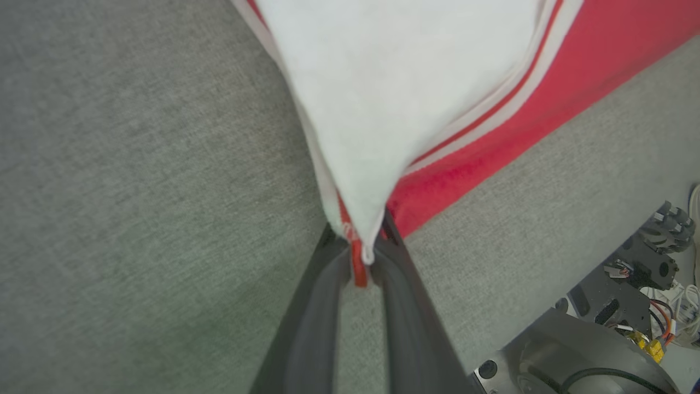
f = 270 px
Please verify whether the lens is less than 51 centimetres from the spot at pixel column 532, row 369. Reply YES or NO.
YES
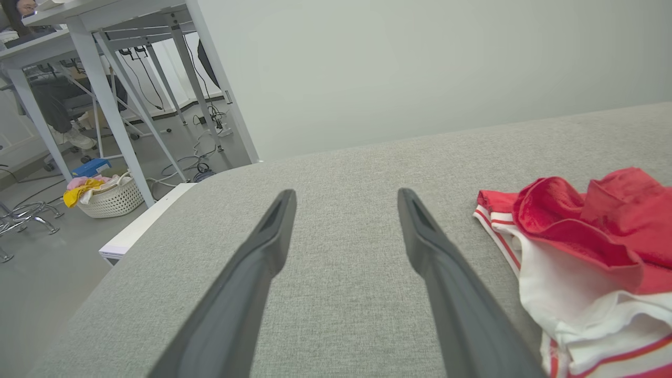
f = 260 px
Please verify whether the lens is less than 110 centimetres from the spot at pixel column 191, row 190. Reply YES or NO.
YES
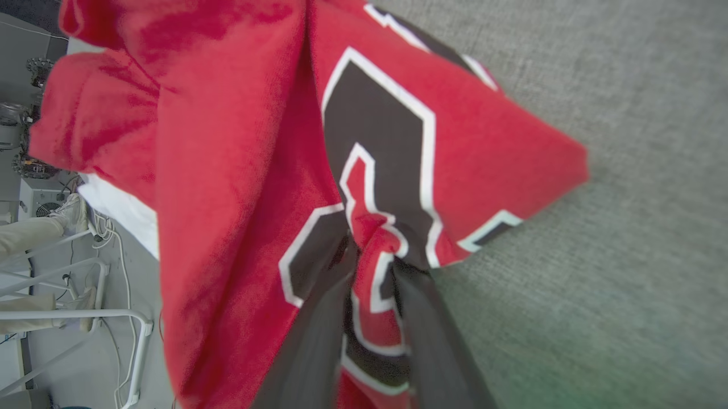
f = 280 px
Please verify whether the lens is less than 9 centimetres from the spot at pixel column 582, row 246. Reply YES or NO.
YES
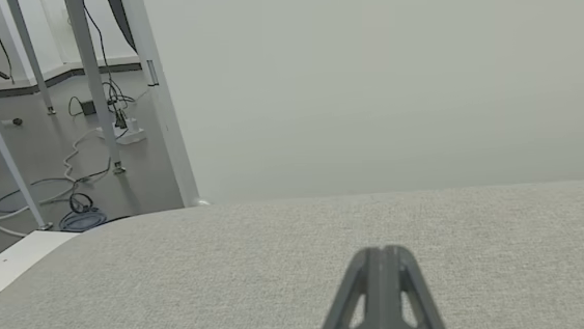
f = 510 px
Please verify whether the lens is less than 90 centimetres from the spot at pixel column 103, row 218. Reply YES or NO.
NO
